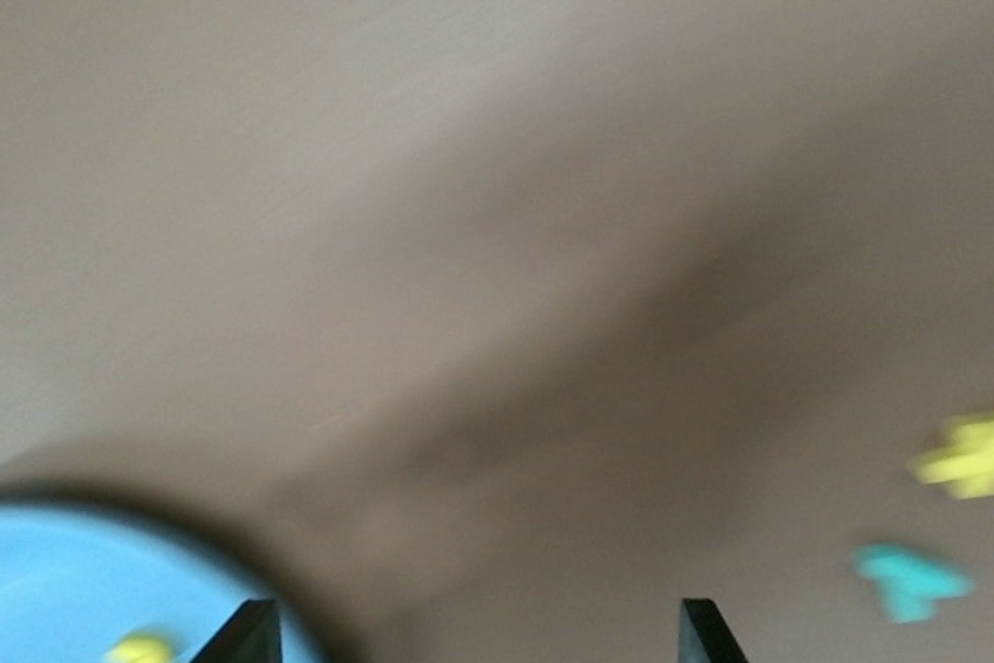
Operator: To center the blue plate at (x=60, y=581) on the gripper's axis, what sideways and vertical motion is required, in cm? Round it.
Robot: The sideways and vertical offset from the gripper's axis to the blue plate at (x=60, y=581) is 16 cm left and 3 cm down.
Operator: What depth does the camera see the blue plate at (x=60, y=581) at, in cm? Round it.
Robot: The camera is 24 cm from the blue plate at (x=60, y=581).
